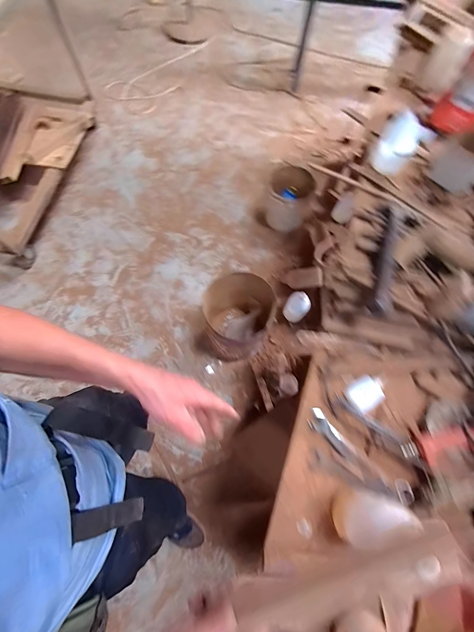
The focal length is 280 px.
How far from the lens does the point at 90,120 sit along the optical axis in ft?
5.214

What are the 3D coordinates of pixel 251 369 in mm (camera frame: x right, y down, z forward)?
(71, 253, 1336)

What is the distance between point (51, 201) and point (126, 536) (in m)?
1.751

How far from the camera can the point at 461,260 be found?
2.190 ft

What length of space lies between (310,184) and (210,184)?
0.613 m

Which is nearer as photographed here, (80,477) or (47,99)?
(80,477)

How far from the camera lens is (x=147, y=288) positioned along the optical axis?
1488 mm

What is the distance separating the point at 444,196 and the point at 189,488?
134.0cm

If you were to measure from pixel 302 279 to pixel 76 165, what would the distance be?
4.701 feet

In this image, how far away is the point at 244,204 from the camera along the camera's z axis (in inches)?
65.30

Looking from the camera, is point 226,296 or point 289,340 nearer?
point 226,296

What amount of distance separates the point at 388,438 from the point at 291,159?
1.595 m

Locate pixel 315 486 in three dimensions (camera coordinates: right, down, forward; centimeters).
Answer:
(15.8, 34.2, 56.3)

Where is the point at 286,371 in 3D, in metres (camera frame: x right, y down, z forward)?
(0.226, 0.253, 1.289)

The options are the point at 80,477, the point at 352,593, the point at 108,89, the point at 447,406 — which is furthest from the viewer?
the point at 108,89

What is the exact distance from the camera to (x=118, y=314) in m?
1.396

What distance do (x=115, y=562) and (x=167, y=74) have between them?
2.798m

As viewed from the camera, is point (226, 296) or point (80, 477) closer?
point (80, 477)

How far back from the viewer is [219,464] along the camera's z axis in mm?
1142

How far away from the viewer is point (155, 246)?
1540 mm

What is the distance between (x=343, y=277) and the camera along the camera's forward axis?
702 mm

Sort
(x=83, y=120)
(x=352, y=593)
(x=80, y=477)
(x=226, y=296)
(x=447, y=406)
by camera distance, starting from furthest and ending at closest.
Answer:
(x=83, y=120)
(x=226, y=296)
(x=447, y=406)
(x=352, y=593)
(x=80, y=477)

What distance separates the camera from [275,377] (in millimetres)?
1287
